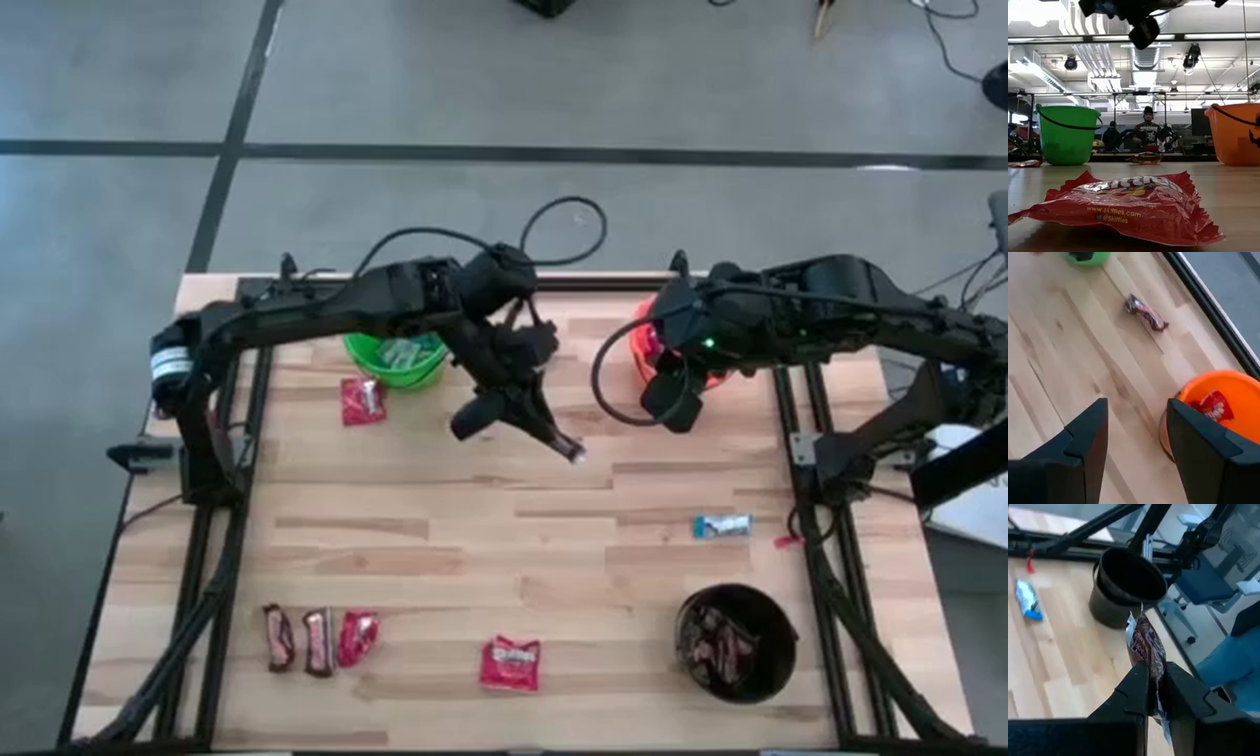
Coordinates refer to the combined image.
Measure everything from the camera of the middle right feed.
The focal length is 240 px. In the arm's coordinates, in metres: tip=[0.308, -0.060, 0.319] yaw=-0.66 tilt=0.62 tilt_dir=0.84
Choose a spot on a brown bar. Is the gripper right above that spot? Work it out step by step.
Brown bar: at (1145, 313)
Spot straight below the gripper: (1118, 428)
Gap right in the image ≈ 0.051 m
Gap up in the image ≈ 0.215 m
Image right, in the arm's axes = (cos(yaw), sin(yaw)) = (cos(-0.66), sin(-0.66)) = (0.790, -0.613)
Image up, in the arm's axes = (-sin(yaw), cos(yaw)) = (0.613, 0.790)
Move = gap right × image right + gap up × image up = 0.051 × (0.790, -0.613) + 0.215 × (0.613, 0.790) = (0.172, 0.139) m
New position = tip + move = (0.308, -0.060) + (0.172, 0.139) = (0.480, 0.079) m
Length of the move = √(0.172² + 0.139²) = 0.221 m
Lined up (within 0.02 m)? 0.221 ≥ 0.02, so no
